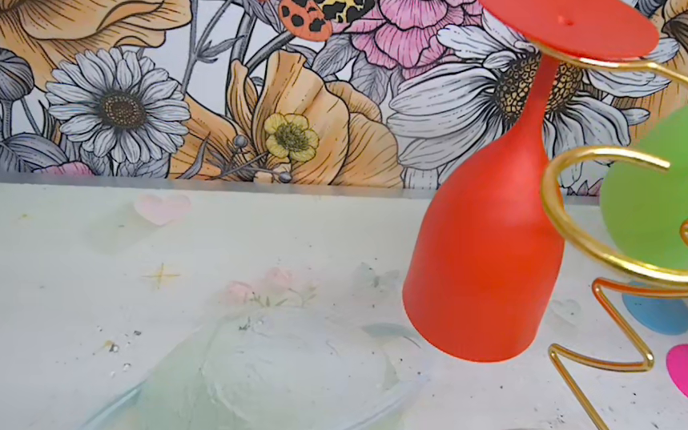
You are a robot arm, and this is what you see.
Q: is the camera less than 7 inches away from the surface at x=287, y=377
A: nope
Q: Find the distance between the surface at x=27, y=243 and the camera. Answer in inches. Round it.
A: 21 inches
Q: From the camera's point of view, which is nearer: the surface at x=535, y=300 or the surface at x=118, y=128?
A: the surface at x=535, y=300
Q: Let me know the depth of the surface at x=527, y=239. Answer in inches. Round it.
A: 10 inches
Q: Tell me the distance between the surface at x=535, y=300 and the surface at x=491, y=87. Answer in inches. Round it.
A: 15 inches
